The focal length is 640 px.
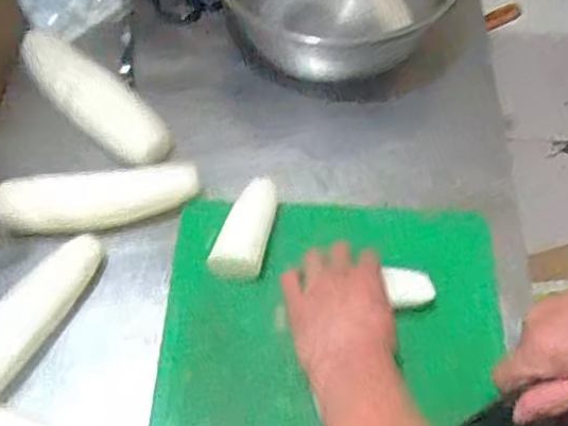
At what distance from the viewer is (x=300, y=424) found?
0.57 meters

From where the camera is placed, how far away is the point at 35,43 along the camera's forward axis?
0.75m

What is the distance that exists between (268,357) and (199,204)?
0.604ft

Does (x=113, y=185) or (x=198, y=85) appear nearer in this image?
(x=113, y=185)

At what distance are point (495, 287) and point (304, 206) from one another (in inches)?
8.66

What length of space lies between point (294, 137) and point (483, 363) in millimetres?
336

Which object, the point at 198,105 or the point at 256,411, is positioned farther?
the point at 198,105

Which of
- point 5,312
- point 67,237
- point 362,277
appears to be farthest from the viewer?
point 67,237

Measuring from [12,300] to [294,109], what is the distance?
0.40 metres

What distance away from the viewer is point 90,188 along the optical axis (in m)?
0.66

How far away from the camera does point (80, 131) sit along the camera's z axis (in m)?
0.73

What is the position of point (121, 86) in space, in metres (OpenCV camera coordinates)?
(-0.196, -0.152, 0.759)

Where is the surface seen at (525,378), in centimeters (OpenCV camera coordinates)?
(18.4, 12.6, 49.0)

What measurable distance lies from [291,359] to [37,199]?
1.008 ft

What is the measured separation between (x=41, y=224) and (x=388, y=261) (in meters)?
0.36

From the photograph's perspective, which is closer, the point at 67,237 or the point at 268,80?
the point at 67,237

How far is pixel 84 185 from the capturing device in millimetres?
663

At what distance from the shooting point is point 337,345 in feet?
1.56

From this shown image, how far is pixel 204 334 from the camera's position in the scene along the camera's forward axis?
610mm

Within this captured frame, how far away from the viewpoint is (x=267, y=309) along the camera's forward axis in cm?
62.8

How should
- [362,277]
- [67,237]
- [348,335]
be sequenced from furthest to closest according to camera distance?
[67,237], [362,277], [348,335]

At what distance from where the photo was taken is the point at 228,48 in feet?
2.83

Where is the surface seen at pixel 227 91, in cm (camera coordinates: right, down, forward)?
(-7.1, -15.3, 80.1)
